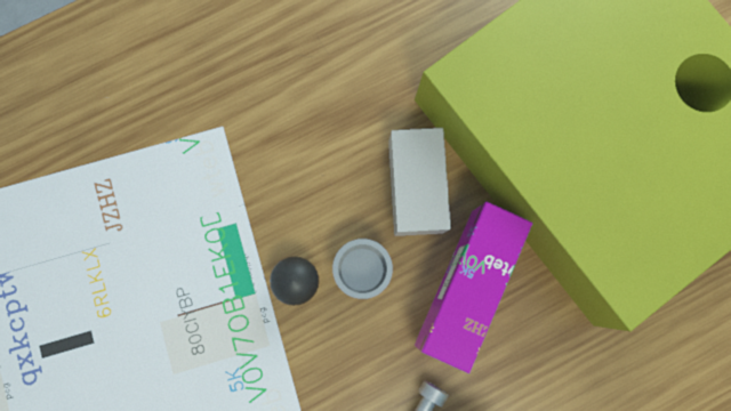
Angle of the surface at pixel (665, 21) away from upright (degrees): 90
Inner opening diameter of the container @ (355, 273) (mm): 32
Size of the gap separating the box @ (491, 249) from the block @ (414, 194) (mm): 12
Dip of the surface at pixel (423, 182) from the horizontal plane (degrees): 0
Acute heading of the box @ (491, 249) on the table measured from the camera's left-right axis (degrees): 66
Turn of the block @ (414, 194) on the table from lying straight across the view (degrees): 87
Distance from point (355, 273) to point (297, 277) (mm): 47
